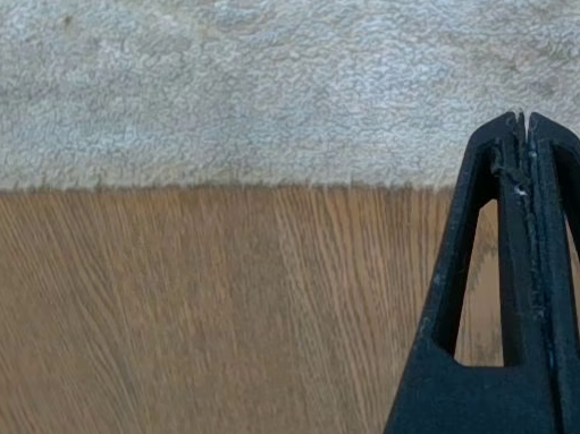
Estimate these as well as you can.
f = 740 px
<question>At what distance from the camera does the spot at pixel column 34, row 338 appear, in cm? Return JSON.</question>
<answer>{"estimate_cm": 62.5}</answer>
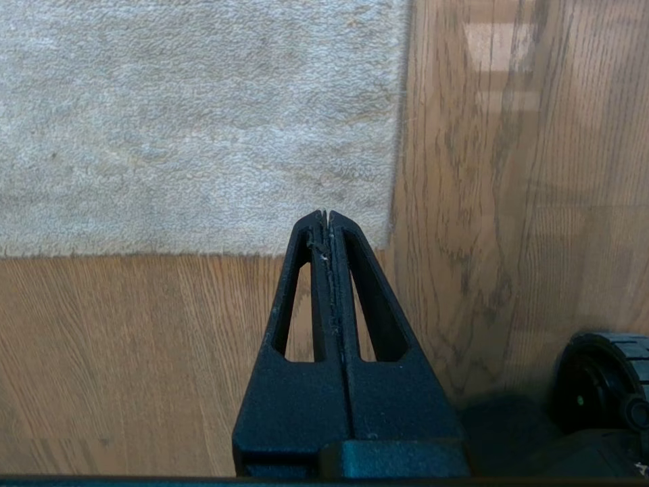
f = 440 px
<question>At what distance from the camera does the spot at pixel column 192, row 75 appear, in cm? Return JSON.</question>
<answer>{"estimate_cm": 39.6}</answer>
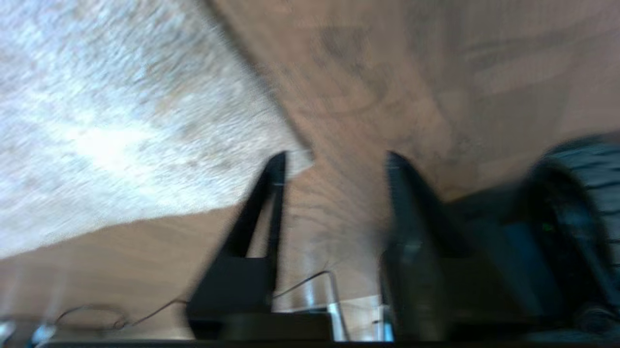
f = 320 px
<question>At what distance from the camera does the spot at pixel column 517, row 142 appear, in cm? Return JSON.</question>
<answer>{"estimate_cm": 34.8}</answer>
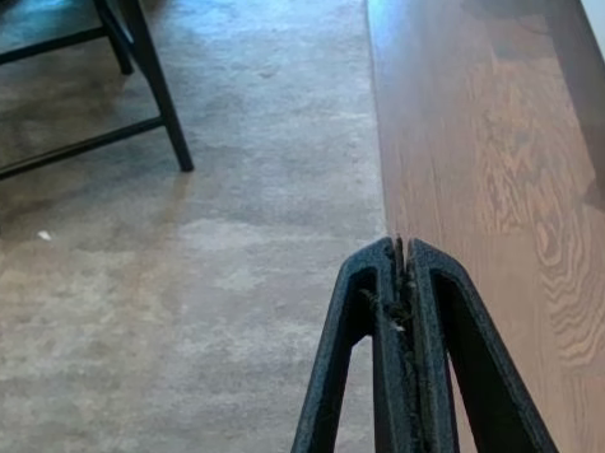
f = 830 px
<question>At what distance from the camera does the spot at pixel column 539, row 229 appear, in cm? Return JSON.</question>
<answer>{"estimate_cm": 153.8}</answer>
